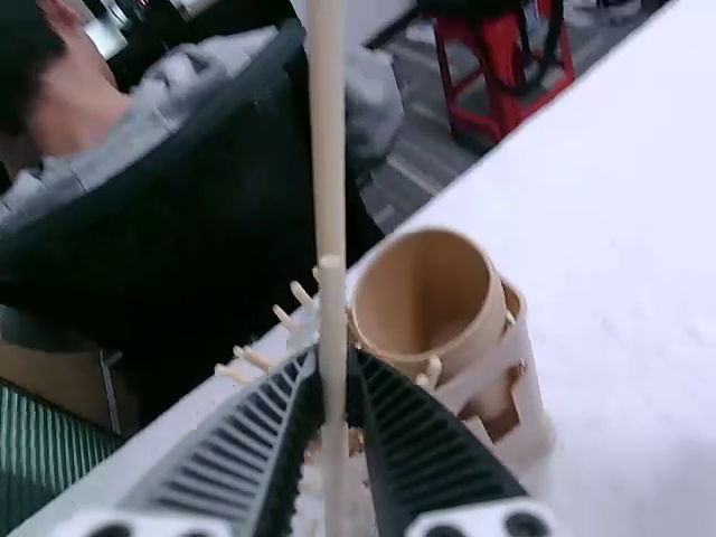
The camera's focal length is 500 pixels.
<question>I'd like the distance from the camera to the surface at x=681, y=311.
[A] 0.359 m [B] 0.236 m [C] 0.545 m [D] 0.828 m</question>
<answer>A</answer>
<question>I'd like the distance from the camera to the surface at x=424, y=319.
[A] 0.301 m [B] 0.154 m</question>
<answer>A</answer>
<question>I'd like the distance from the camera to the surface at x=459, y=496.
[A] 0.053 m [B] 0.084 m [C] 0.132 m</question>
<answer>B</answer>
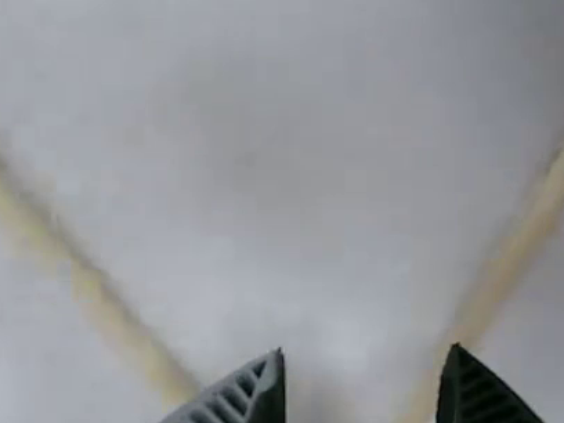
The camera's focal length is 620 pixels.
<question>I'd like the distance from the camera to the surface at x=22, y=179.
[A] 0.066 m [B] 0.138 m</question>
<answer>B</answer>
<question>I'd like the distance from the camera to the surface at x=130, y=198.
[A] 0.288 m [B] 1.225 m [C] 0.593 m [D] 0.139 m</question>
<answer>D</answer>
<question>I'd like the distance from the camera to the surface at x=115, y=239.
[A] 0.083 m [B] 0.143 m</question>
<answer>B</answer>
